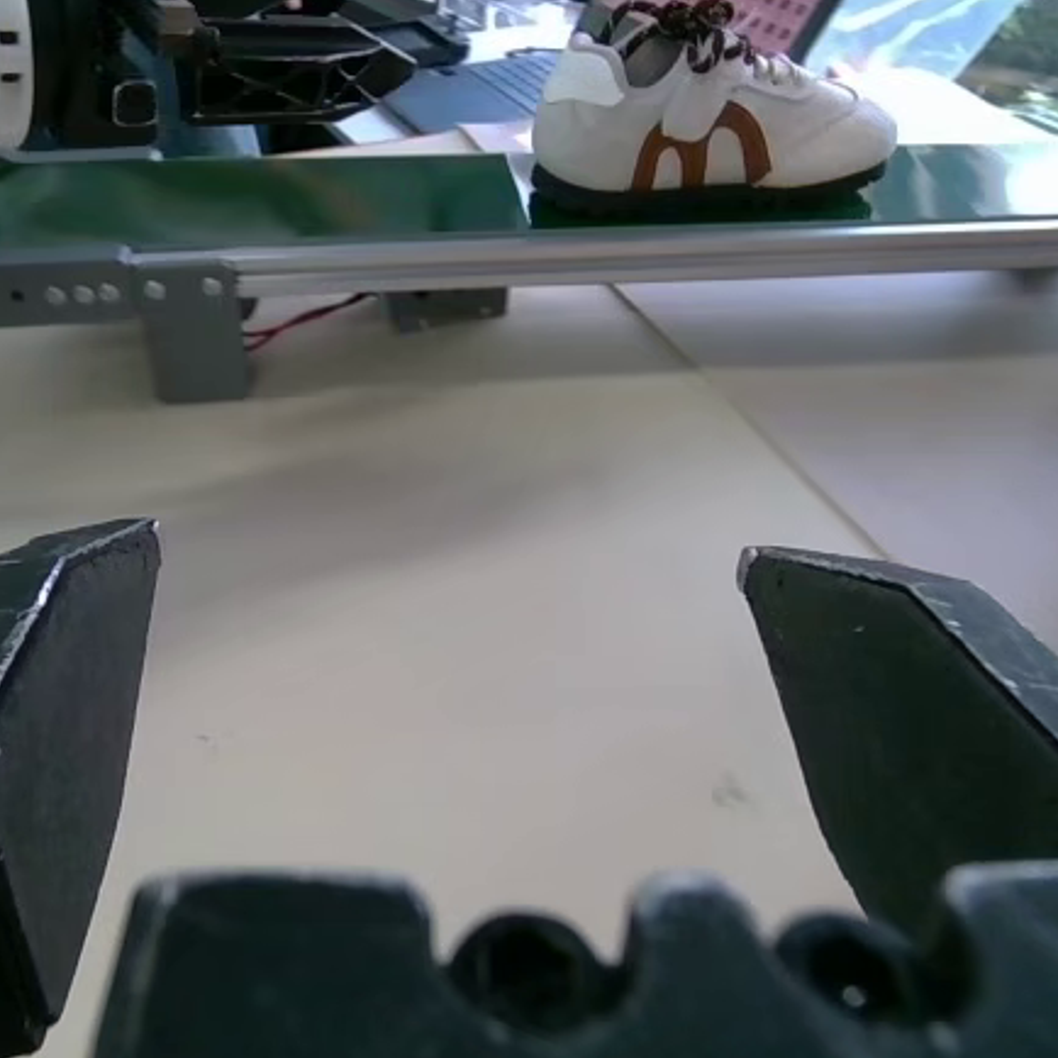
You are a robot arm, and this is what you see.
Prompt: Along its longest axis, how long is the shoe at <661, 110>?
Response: 138 millimetres

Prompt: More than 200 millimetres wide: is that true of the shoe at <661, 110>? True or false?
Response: false

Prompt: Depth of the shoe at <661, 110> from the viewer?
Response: 377 millimetres

